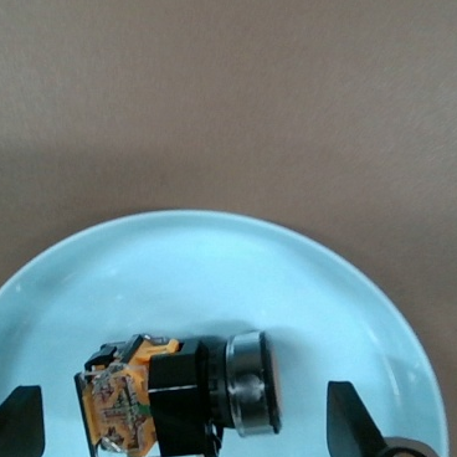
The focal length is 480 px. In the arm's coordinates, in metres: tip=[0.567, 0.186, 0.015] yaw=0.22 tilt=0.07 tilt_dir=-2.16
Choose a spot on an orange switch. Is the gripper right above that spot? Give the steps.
Orange switch: pixel (171, 399)
Going straight down, the gripper lands at: (188, 393)
Error right in the image: about -0.005 m
Error up in the image: about 0.002 m
Image right, in the arm's axes = (cos(yaw), sin(yaw)) = (cos(0.22), sin(0.22)) = (0.976, 0.218)
Image up, in the arm's axes = (-sin(yaw), cos(yaw)) = (-0.218, 0.976)
Move = error right * image right + error up * image up = -0.005 * (0.976, 0.218) + 0.002 * (-0.218, 0.976) = (-0.005, 0.001) m
Goal = tip + move = (0.567, 0.186) + (-0.005, 0.001) = (0.562, 0.187) m
Distance to move = sqrt((-0.005)^2 + 0.001^2) = 0.005 m
Lined up (within 0.02 m)? 0.005 < 0.02, so yes
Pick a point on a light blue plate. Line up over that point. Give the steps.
Light blue plate: pixel (190, 267)
Going straight down, the gripper lands at: (188, 393)
Error right in the image: about 0.000 m
Error up in the image: about 0.039 m
Image right, in the arm's axes = (cos(yaw), sin(yaw)) = (cos(0.22), sin(0.22)) = (0.976, 0.218)
Image up, in the arm's axes = (-sin(yaw), cos(yaw)) = (-0.218, 0.976)
Move = error right * image right + error up * image up = 0.000 * (0.976, 0.218) + 0.039 * (-0.218, 0.976) = (-0.009, 0.038) m
Goal = tip + move = (0.567, 0.186) + (-0.009, 0.038) = (0.558, 0.224) m
Distance to move = sqrt((-0.009)^2 + 0.038^2) = 0.039 m
Lined up before moving (within 0.02 m)? 0.039 >= 0.02, so no
